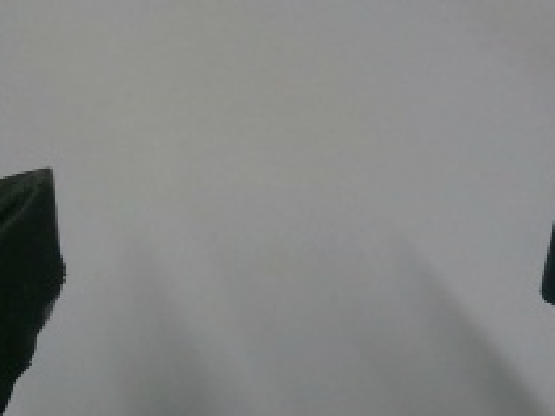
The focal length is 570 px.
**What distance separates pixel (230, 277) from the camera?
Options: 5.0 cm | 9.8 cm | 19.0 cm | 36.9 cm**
19.0 cm

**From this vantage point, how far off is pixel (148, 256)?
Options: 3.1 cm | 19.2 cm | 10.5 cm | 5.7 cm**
19.2 cm

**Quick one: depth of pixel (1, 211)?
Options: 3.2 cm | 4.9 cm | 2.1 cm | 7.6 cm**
7.6 cm

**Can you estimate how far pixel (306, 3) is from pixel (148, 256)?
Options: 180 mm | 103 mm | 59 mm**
180 mm

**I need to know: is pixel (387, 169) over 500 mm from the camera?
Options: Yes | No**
No

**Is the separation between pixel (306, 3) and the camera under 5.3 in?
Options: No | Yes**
No

